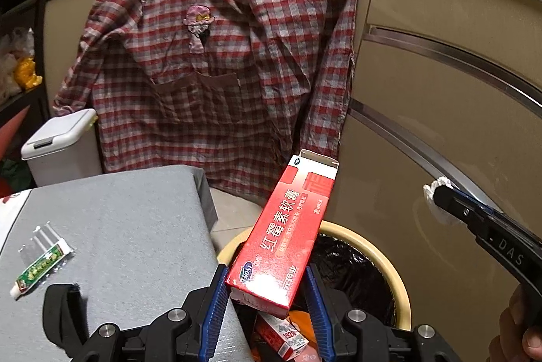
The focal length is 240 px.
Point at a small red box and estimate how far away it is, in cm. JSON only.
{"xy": [264, 277], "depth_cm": 10.9}
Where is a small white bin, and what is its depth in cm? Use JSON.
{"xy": [72, 135], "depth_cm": 40.7}
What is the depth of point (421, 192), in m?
0.33
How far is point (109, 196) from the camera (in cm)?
31.6
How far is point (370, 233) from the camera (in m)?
0.46
